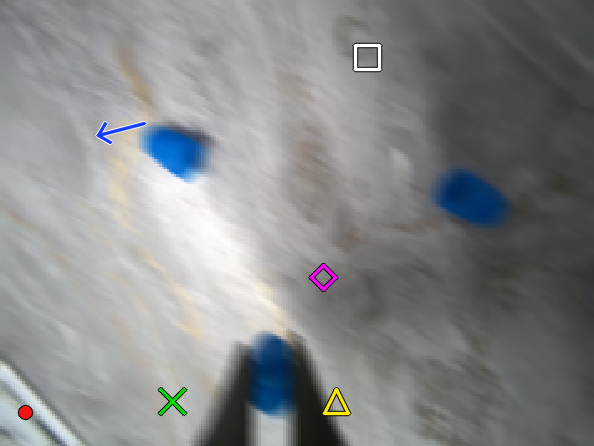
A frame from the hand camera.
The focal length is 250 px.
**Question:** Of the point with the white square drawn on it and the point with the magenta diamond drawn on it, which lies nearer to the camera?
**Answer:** the point with the white square drawn on it

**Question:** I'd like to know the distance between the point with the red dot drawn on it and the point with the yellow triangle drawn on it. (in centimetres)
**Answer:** ~21.1cm

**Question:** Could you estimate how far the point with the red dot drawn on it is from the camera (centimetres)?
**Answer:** ~14.8cm

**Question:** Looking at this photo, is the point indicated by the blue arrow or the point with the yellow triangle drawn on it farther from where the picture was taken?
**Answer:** the point indicated by the blue arrow

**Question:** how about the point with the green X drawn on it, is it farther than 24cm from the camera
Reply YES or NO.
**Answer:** NO

